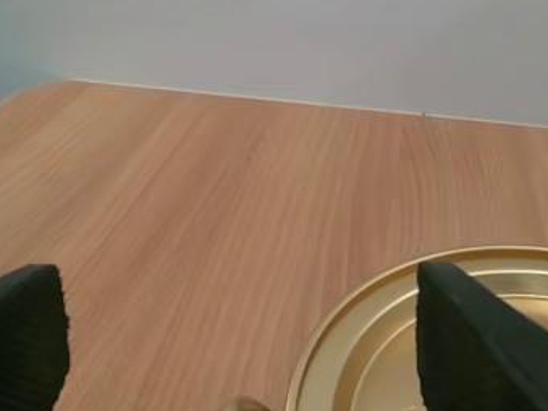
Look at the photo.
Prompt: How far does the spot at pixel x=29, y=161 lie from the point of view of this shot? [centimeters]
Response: 43.9

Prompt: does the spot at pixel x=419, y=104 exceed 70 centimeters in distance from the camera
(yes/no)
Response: No.

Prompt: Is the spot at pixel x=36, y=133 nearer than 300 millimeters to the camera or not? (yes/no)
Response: No.

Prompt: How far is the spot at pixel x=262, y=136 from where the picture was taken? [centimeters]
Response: 46.1

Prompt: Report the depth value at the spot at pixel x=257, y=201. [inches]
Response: 15.6

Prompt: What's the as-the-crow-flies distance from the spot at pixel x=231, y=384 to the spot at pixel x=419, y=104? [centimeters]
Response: 28.5

